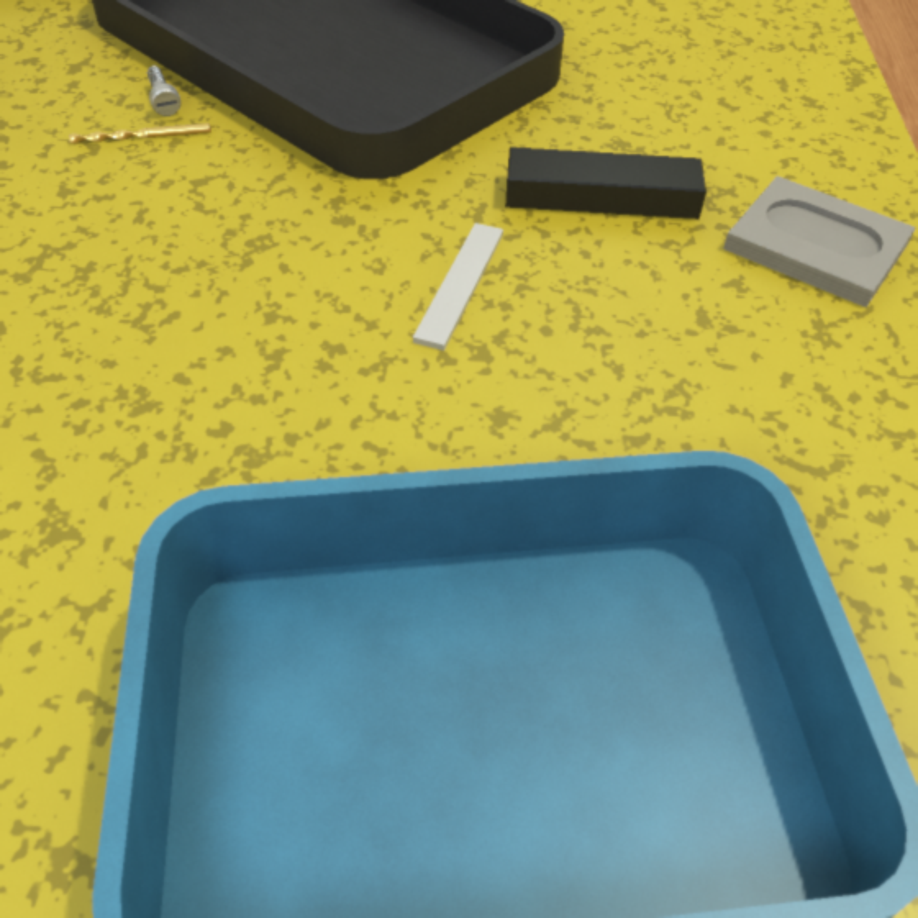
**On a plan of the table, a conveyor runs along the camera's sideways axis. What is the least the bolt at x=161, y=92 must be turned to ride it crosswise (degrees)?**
24°

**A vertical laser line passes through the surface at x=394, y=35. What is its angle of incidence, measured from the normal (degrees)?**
0°

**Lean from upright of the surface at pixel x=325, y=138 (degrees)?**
0°

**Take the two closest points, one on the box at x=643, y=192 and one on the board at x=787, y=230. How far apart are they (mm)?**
19 millimetres

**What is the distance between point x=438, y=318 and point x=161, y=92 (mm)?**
216 millimetres

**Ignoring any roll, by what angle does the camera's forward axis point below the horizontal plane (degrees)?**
50°

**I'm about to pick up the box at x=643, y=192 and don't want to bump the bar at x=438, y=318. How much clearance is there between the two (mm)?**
20 millimetres

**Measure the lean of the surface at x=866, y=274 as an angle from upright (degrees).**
90°

